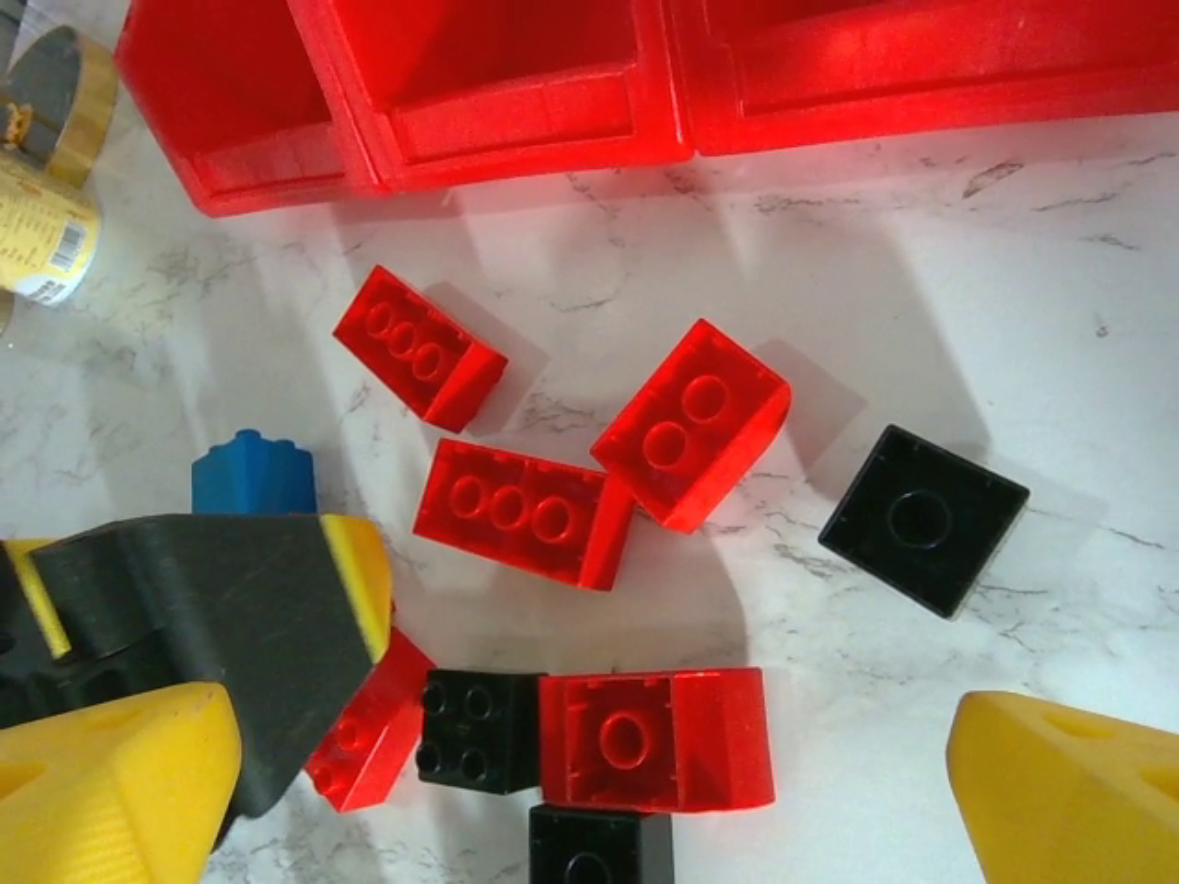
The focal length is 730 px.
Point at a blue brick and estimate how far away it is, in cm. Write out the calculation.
Location: (251, 474)
Edge pixels: (192, 472), (312, 472)
Apparent span = 312 - 192 = 120 px
Real span: about 4.3 cm
Distance from the camera = focal length * real span / apparent span = 730 * 4.3 / 120 = 26.2 cm
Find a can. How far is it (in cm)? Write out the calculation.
Location: (50, 225)
Edge pixels: (50, 177), (50, 304)
Apparent span = 304 - 177 = 127 px
Real span: about 7.4 cm
Distance from the camera = focal length * real span / apparent span = 730 * 7.4 / 127 = 42.5 cm
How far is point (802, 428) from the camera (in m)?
0.197
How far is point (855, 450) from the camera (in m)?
0.188
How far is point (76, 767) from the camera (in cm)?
6.9
